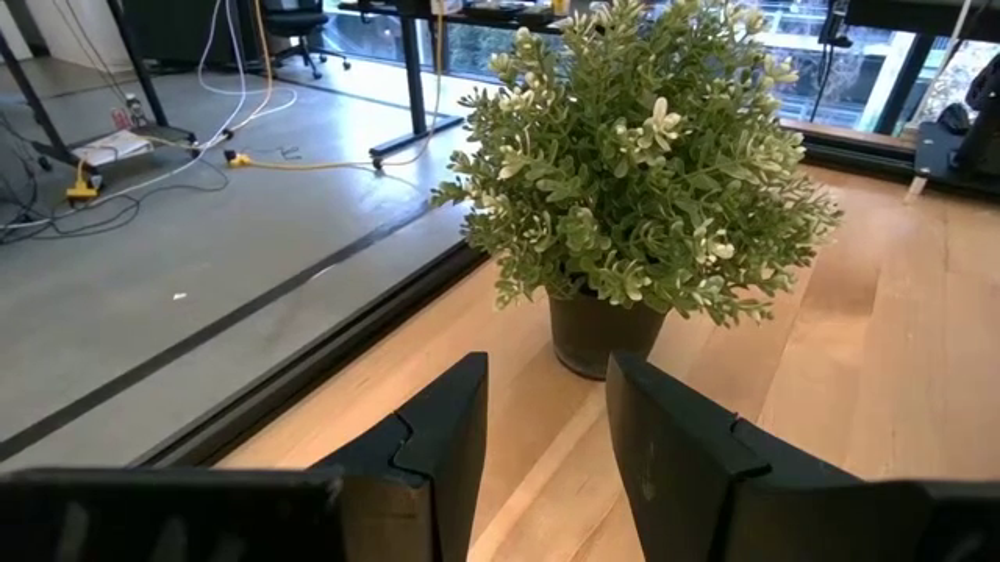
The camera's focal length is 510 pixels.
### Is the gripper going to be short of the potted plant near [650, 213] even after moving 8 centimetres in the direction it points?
Yes.

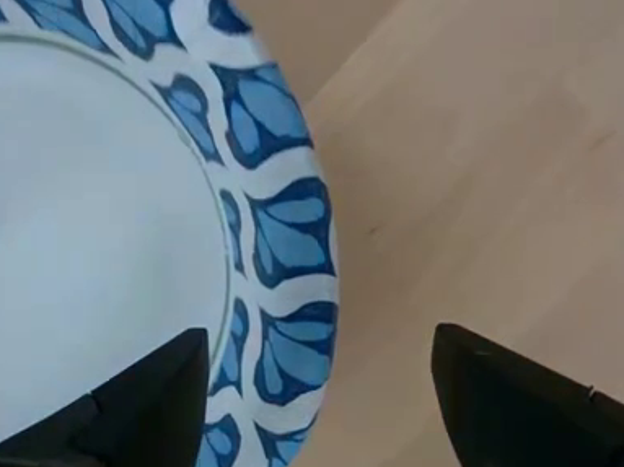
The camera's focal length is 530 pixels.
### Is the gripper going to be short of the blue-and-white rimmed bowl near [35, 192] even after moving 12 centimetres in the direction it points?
No.

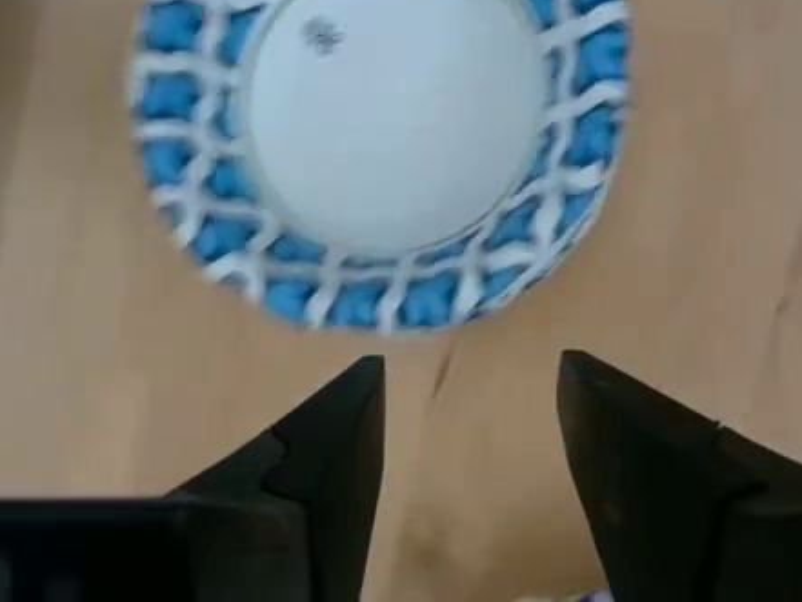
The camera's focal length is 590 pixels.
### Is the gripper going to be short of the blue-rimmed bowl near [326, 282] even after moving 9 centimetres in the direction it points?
Yes.

